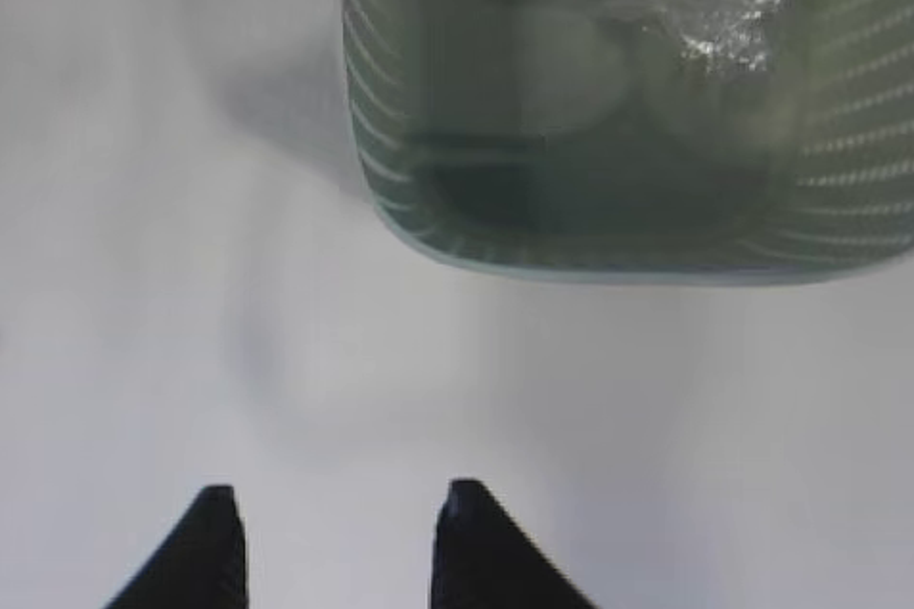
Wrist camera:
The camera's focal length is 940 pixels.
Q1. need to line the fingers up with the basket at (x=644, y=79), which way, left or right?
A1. right

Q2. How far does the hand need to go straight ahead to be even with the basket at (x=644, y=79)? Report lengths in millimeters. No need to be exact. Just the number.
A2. 211

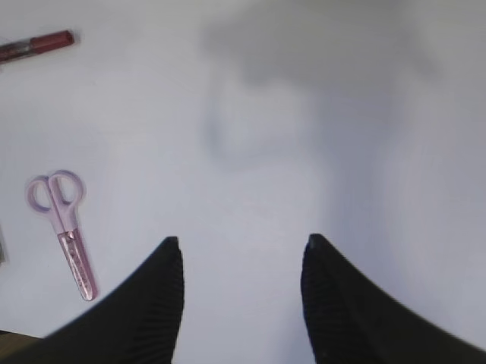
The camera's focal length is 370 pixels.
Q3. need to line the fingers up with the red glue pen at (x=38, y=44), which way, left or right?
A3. left

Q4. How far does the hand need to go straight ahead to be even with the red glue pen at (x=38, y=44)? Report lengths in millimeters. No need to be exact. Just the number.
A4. 239

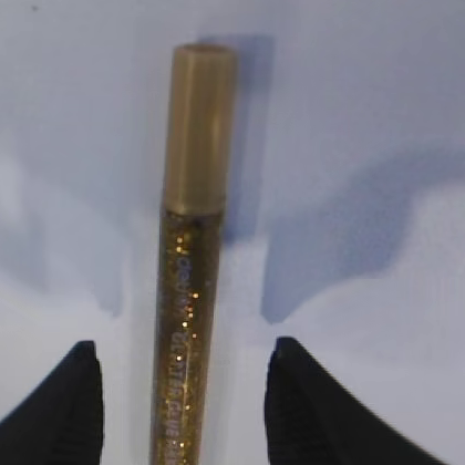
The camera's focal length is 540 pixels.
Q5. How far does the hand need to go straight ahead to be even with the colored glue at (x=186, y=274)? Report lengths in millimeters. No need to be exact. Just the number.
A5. 7

